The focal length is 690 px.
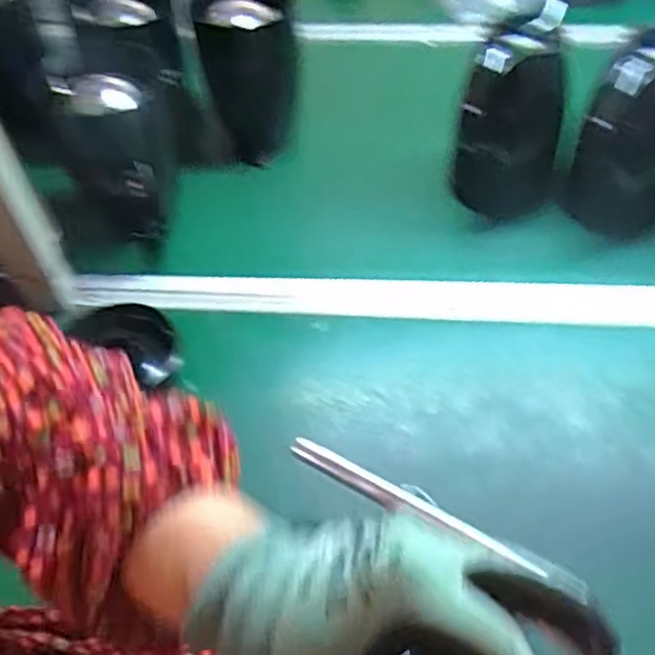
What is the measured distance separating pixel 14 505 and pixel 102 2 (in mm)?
674

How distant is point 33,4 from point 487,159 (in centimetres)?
72.8

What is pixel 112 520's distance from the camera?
0.29 metres

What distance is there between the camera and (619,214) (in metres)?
0.81

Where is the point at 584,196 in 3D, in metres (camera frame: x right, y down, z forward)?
(0.307, -0.158, 0.807)

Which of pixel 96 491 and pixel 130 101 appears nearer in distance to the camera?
pixel 96 491

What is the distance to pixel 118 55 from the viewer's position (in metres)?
0.75

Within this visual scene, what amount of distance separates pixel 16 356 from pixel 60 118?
468 mm

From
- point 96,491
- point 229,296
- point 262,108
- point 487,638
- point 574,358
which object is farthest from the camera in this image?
point 262,108

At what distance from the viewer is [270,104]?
90.2cm

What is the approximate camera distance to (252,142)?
0.95 meters

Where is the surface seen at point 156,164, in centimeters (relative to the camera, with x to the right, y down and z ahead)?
(-19.1, -18.5, 77.9)

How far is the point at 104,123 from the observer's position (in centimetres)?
72.6

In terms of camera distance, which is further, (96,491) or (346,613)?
(96,491)

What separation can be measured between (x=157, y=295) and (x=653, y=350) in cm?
50.5

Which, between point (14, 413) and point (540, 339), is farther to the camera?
point (540, 339)

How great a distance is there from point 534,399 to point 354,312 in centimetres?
20.3

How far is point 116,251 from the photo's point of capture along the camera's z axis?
0.86 metres

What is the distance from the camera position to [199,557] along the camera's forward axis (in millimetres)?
298

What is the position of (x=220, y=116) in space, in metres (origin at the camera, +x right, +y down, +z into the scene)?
(-0.143, -0.287, 0.925)

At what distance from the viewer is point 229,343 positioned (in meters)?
0.70

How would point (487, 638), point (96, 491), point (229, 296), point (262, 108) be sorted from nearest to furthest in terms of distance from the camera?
point (487, 638), point (96, 491), point (229, 296), point (262, 108)

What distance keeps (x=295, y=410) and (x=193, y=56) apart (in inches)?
19.35
